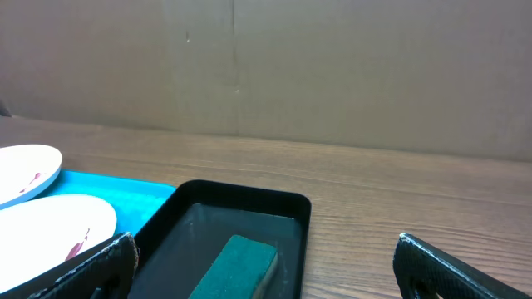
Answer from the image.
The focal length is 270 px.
(1) Relative to the hand, does the white plate near (46,223) fall on the left or right?
A. right
B. left
Solution: B
(2) Fingertips: closer than 54 cm to the black tray near (211,211)?
A. Yes
B. No
Solution: A
(3) Need the left-right offset of the green sponge near (237,277) wrt the fingertips.
A. left by 2.6 cm
B. right by 2.6 cm
Solution: A
(4) Tell me the along-axis distance from the gripper's tips to the green sponge near (237,277).
A. 24.8 cm
B. 11.3 cm
Solution: B
(5) Based on the wrist camera, what up or down move of the end effector aligns it with the green sponge near (237,277)?
A. up by 15.1 cm
B. down by 15.1 cm
Solution: B
